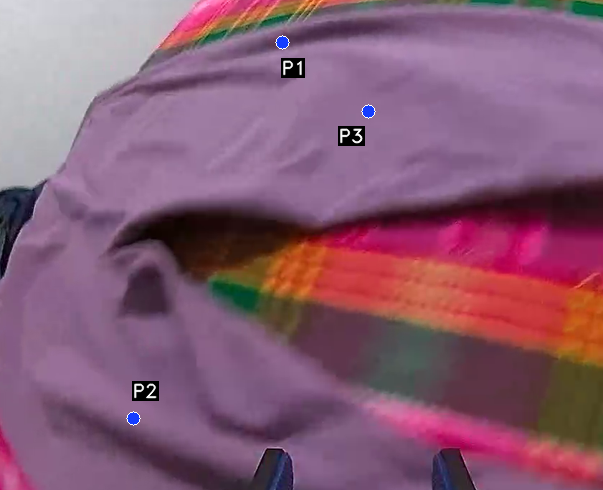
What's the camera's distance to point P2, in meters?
0.203 m.
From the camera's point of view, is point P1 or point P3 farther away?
Point P1.
